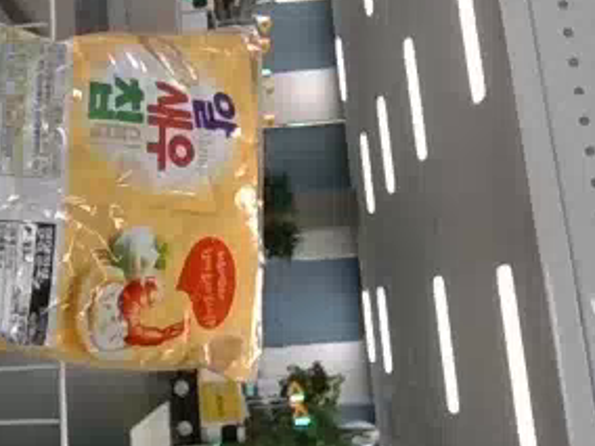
(1) Camera-to-bag @ (15, 179) range? Reply in plain English.
Solution: Judging by eye, the bag @ (15, 179) is 13.9 inches from the camera.
(2) distance the bag @ (15, 179) and point (114, 51)
Reply in plain English.
Solution: The actual distance between the bag @ (15, 179) and point (114, 51) is close to 3.2 inches.
(3) Estimate how far from the lens point (577, 80) is. Reply in plain English.
Solution: The photo places point (577, 80) at a depth of 17.0 inches.
